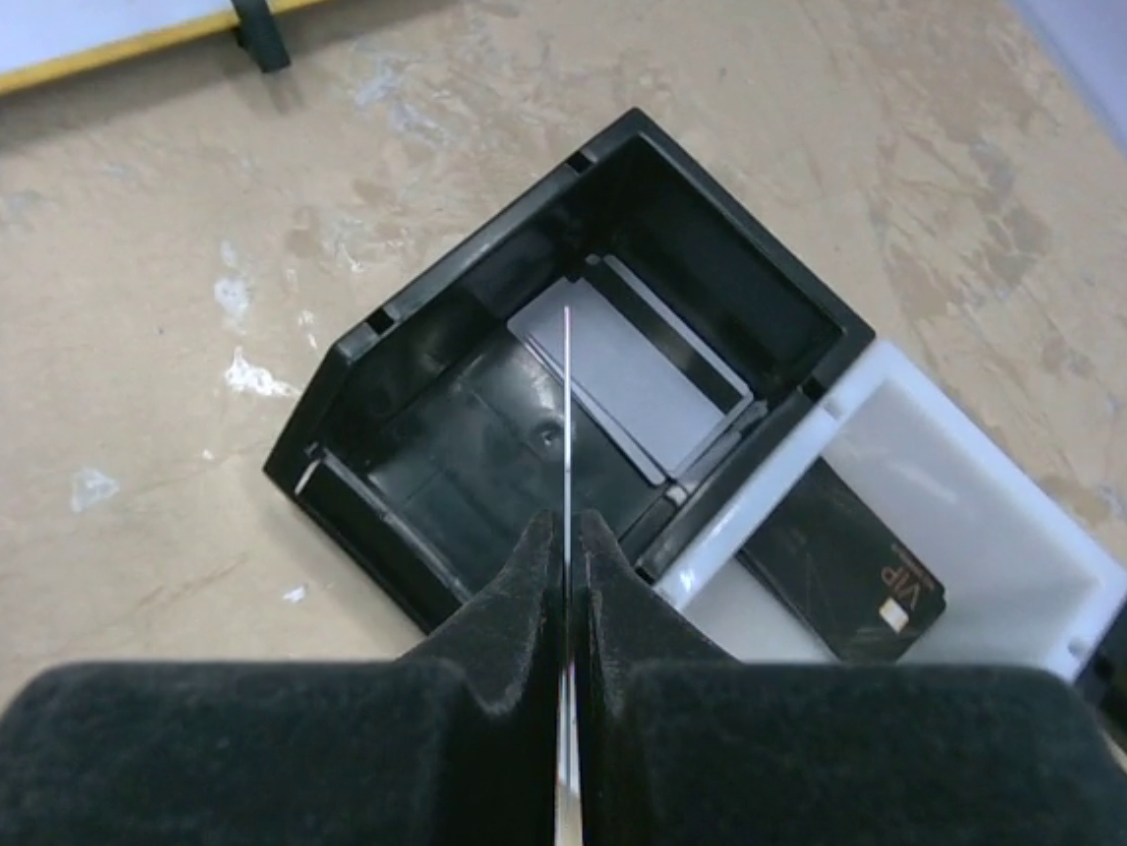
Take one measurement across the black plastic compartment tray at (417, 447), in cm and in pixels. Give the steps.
Real size ~ 11.7 cm
Edges: (433, 268), (699, 530)
Size in pixels = sqrt((699 - 433)**2 + (530 - 268)**2) = 373 px
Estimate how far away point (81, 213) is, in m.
0.310
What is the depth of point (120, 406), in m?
0.294
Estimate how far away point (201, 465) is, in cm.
29.4
